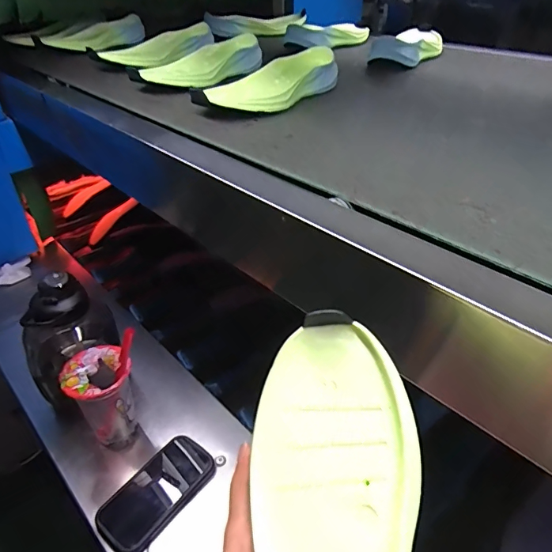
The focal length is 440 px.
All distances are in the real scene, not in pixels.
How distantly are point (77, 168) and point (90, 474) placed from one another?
0.832m

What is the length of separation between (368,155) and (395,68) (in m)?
0.432

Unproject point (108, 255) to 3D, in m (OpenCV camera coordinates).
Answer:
(-0.433, -0.054, 1.145)

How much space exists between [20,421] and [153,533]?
93.2 cm

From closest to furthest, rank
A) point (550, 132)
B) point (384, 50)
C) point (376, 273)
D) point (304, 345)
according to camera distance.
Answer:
point (304, 345) < point (550, 132) < point (376, 273) < point (384, 50)

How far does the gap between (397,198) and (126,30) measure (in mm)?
916

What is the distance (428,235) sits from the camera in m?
0.343

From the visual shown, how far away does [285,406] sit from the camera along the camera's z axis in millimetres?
281

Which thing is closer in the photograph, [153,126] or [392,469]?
[392,469]

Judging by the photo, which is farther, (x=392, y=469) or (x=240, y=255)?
(x=240, y=255)

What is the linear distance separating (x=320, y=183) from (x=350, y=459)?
0.791 feet

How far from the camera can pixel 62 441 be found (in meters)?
0.669

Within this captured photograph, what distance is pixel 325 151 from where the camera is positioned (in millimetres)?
474

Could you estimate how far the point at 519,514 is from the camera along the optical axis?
58.7cm

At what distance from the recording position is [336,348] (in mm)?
280

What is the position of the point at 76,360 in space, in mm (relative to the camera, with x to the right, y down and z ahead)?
(-277, 117, 615)

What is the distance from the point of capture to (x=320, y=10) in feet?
4.346

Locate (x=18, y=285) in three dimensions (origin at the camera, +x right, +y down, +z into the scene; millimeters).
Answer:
(-589, 23, 1012)

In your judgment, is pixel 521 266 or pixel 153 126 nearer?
pixel 521 266

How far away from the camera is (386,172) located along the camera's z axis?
0.438 meters

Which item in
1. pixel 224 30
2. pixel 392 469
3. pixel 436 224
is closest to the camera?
pixel 392 469

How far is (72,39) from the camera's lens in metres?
1.049

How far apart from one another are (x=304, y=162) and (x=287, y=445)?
28.4cm
